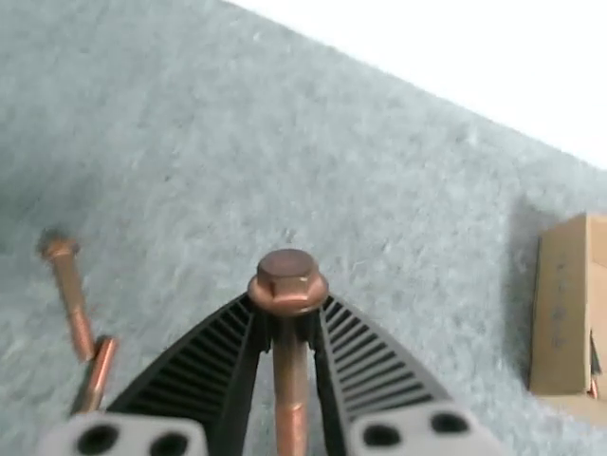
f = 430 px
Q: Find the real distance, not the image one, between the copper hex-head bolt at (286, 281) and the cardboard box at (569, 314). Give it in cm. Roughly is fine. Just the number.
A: 31
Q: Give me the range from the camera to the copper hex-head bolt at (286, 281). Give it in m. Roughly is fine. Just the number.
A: 0.11
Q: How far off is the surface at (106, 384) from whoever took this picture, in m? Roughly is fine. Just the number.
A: 0.25
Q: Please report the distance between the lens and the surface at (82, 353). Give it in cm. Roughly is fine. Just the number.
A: 25
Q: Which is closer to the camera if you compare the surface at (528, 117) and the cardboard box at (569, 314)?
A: cardboard box at (569, 314)
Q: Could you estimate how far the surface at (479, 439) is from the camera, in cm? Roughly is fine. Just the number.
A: 7
